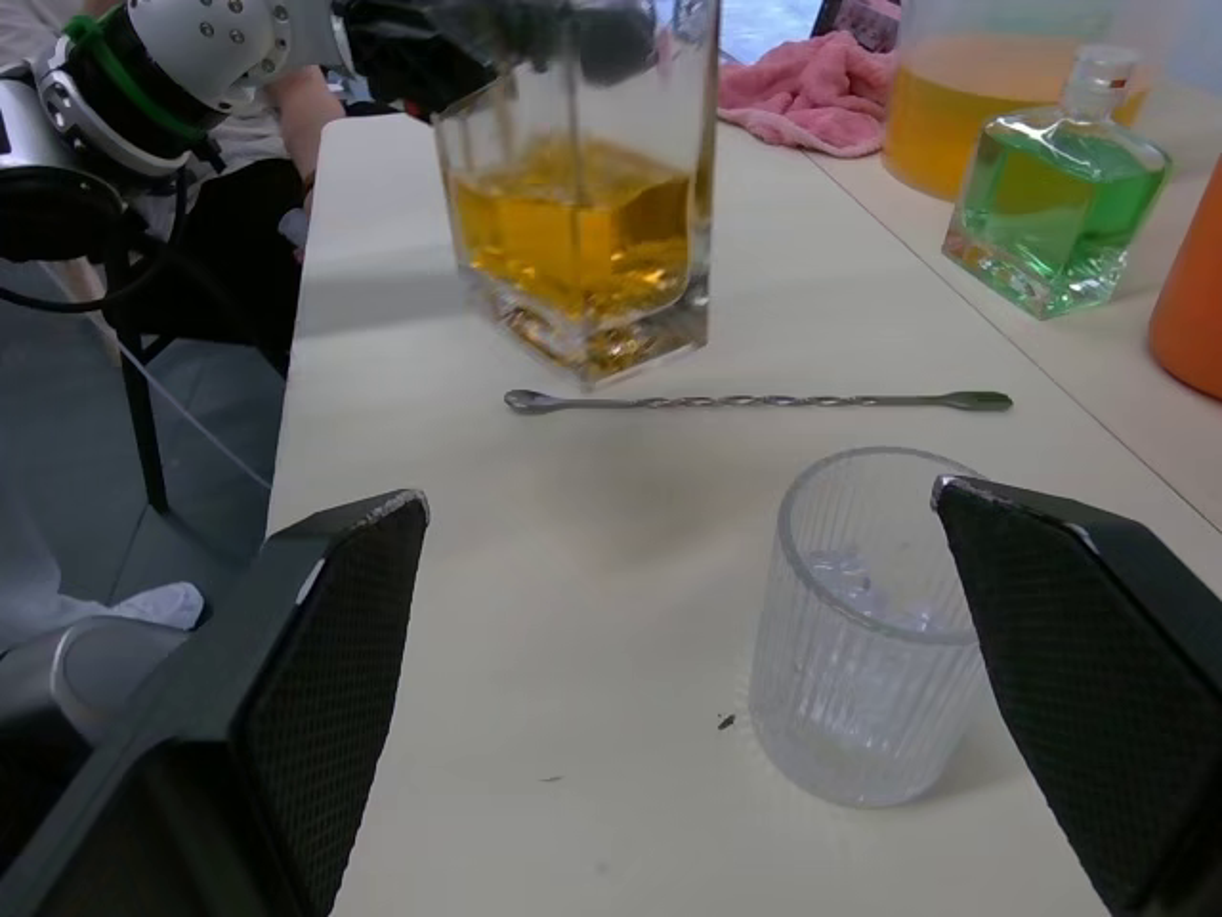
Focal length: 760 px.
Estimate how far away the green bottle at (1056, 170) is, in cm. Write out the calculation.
Physical size ≈ 9.7 cm
Edge pixels: (982, 136), (1146, 213)
Size in the image = √((1146 − 982)² + (213 − 136)²) = 181 px
Depth = focal length × physical size ÷ size in the image = 760 × 9.7 ÷ 181 = 40.7 cm
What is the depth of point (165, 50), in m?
0.30
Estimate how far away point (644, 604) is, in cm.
29.0
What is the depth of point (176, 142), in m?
0.33
